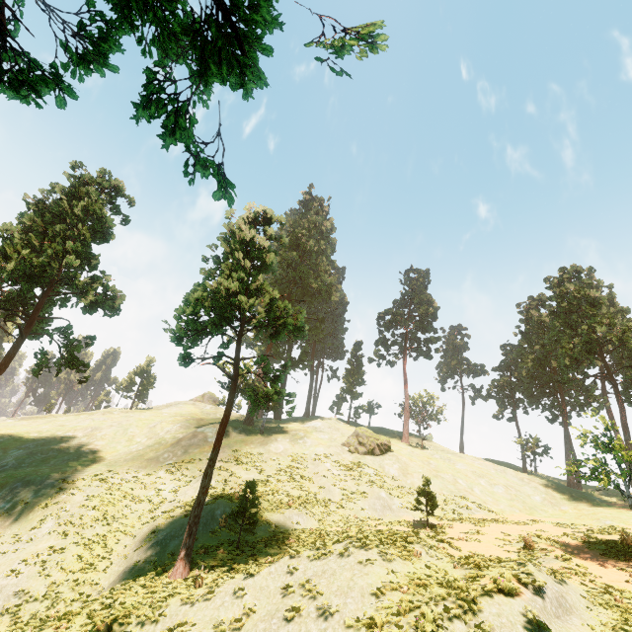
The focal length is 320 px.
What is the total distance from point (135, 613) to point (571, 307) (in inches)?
2074

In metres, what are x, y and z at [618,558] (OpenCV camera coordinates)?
(17.00, 13.62, 17.75)

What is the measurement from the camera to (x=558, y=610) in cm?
1055

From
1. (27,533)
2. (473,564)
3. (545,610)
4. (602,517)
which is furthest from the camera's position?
(602,517)

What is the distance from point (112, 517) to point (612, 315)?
71.6 m

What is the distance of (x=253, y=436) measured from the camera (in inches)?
1647

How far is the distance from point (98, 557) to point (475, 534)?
2548 centimetres

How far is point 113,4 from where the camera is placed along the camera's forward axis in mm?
4418

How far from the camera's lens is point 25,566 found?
19938 mm

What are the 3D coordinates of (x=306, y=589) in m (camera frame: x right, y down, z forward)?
(-0.36, 10.57, 12.23)

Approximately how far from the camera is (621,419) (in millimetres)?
36625

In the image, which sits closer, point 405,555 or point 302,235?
point 405,555

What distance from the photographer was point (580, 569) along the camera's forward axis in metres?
15.1

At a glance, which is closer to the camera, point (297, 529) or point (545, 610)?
point (545, 610)

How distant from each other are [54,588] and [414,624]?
2173 centimetres

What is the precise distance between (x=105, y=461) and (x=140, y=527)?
45.6ft

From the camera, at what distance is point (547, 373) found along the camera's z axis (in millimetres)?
56250

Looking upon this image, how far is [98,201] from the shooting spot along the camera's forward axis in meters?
33.7

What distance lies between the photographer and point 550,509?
33906 mm

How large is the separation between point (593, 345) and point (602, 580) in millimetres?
32797

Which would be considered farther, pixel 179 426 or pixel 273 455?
pixel 179 426

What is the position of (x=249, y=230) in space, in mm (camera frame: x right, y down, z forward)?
(-4871, -6243, 23094)

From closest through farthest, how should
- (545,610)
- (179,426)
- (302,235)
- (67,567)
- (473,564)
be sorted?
(545,610)
(473,564)
(67,567)
(179,426)
(302,235)
